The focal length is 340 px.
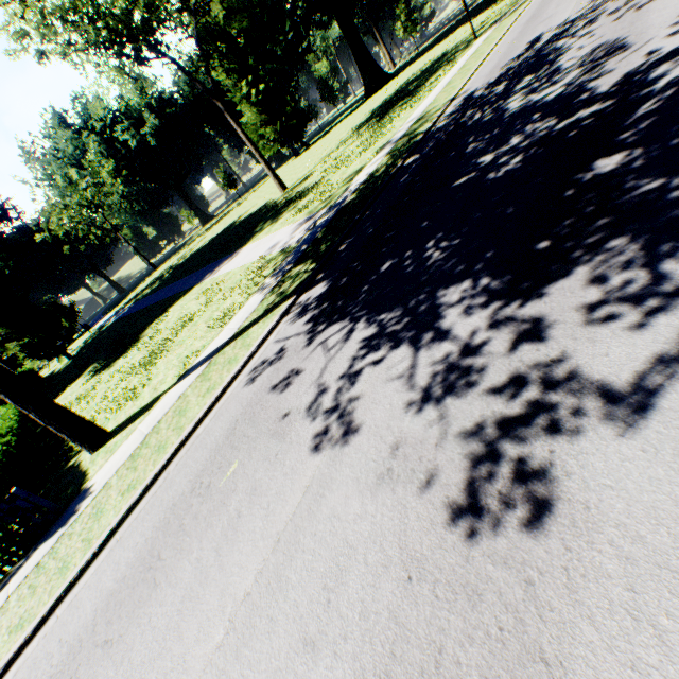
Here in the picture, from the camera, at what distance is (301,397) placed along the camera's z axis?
632 centimetres

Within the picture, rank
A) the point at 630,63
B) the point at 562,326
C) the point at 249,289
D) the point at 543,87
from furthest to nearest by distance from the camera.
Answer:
the point at 249,289
the point at 543,87
the point at 630,63
the point at 562,326

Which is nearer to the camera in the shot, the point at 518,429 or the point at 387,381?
the point at 518,429

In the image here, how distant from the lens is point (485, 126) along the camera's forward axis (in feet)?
36.3

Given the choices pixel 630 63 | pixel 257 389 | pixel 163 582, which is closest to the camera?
pixel 163 582

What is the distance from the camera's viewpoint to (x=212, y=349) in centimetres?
1105

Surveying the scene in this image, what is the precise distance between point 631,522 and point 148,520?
733cm

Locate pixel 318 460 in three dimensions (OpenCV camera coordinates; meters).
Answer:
(-0.30, 1.76, 4.92)

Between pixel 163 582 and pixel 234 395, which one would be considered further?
pixel 234 395

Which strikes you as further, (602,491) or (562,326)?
(562,326)

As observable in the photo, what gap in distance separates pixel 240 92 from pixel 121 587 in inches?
2410

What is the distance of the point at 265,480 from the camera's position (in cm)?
530

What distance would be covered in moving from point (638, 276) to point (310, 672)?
5.44 meters

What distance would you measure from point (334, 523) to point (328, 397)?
2.17 meters

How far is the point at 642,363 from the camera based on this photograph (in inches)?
131

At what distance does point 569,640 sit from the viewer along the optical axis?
7.70ft

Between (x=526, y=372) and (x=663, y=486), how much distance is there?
1577 millimetres

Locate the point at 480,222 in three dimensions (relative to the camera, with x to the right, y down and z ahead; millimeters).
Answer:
(2900, -2419, 7004)

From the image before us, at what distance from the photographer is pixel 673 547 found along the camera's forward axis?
7.79ft

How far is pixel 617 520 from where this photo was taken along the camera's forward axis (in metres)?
2.64

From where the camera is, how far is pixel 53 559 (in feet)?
24.0

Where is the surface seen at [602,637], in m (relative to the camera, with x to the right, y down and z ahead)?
(1.76, 1.99, 2.27)

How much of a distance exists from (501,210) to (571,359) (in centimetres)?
421
